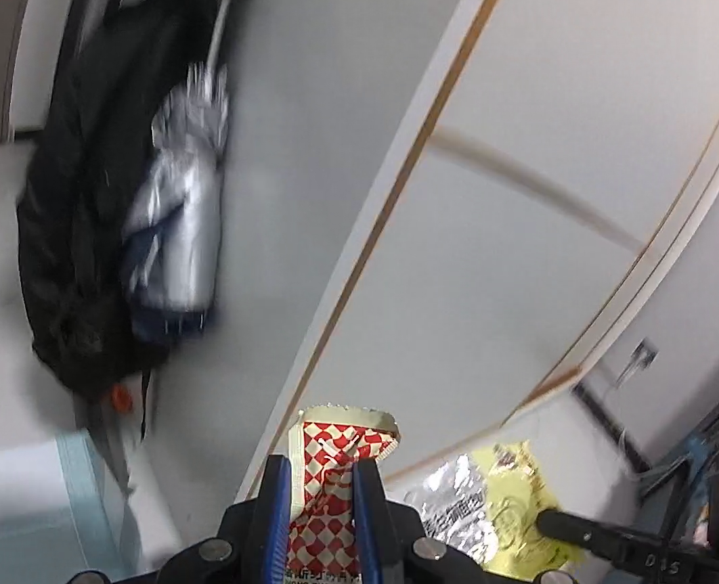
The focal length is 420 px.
<question>Which has the lower depth value, the point at <82, 384> or the point at <328, 206>?
A: the point at <82, 384>
B: the point at <328, 206></question>
<answer>B</answer>
<question>The point at <24, 70> — depth?
A: 133 centimetres
B: 189 centimetres
C: 94 centimetres</question>
<answer>A</answer>
<question>How big is the depth gap between the point at <40, 84> and the point at <344, 323>?
A: 22 centimetres
B: 39 centimetres
C: 114 centimetres
D: 66 centimetres</question>
<answer>C</answer>
<question>What's the distance from my viewpoint to the point at <295, 285>?
A: 17 centimetres
B: 29 centimetres
C: 47 centimetres</question>
<answer>B</answer>
<question>What's the range from the camera to the point at <315, 423>?
A: 8 centimetres
B: 12 centimetres</question>
<answer>B</answer>
